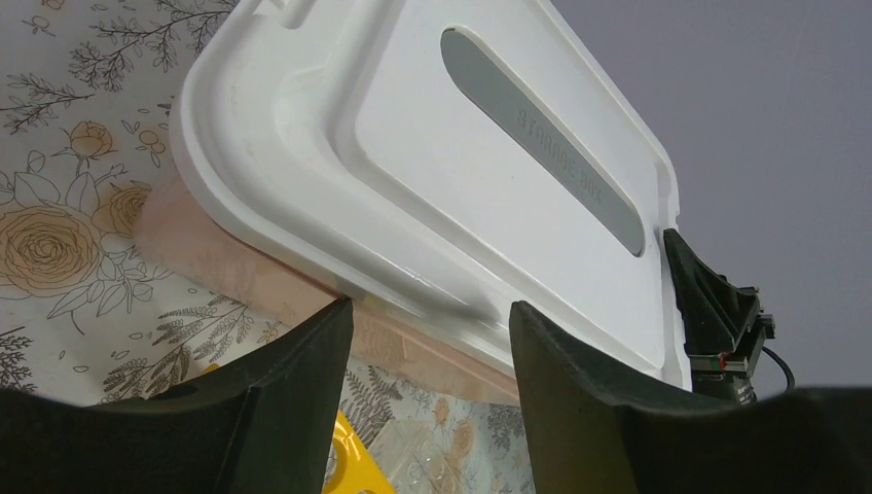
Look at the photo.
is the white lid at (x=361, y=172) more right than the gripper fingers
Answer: no
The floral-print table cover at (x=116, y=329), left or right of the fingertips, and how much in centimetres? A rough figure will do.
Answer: left 15
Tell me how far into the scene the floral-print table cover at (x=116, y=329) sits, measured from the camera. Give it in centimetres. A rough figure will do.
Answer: 21
